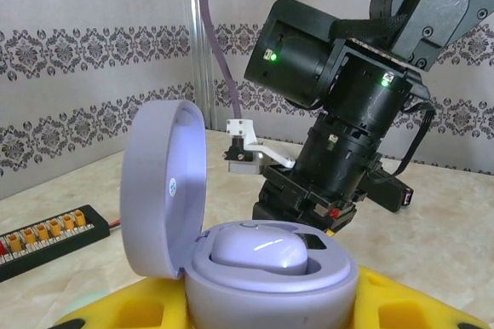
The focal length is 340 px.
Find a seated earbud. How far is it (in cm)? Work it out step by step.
Pixel: (273, 250)
Opposite edges: (215, 240), (306, 254)
Span in the image = √((306 − 215)² + (254 − 240)²) = 92 px
True span ≈ 2.2 cm
Depth = focal length × true span / span in the image = 340 × 2.2 / 92 = 8.1 cm
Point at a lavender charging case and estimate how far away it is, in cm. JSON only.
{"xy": [260, 316], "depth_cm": 6.3}
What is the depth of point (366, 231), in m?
0.42
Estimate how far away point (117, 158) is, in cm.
65.3
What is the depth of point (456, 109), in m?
0.63
